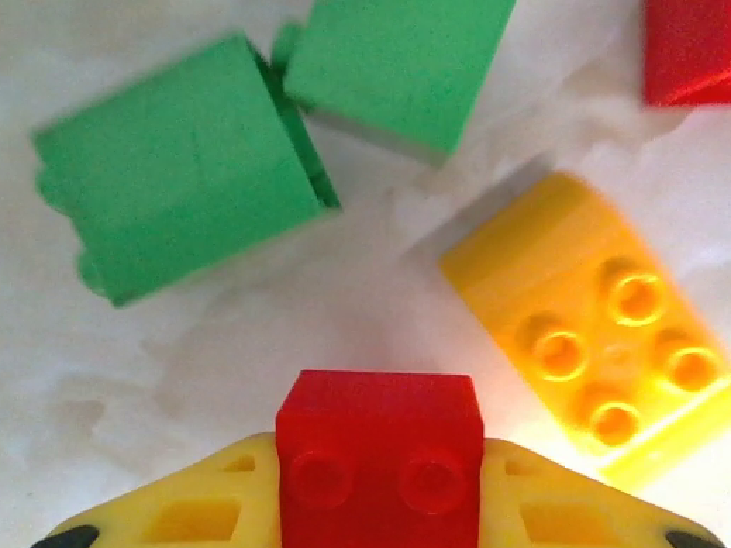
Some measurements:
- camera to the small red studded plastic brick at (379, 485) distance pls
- Around 0.081 m
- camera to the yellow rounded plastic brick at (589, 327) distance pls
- Around 0.097 m
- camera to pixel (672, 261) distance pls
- Around 0.114 m
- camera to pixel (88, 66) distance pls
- Around 0.118 m
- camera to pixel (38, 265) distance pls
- Around 0.124 m
